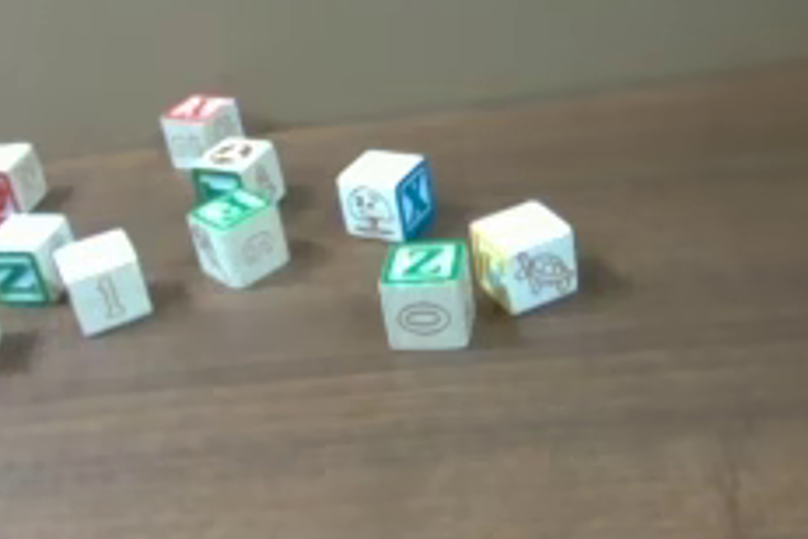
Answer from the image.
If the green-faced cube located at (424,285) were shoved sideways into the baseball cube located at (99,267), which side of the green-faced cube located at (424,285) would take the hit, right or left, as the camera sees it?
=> left
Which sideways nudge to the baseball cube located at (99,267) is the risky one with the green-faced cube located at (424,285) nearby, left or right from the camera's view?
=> right
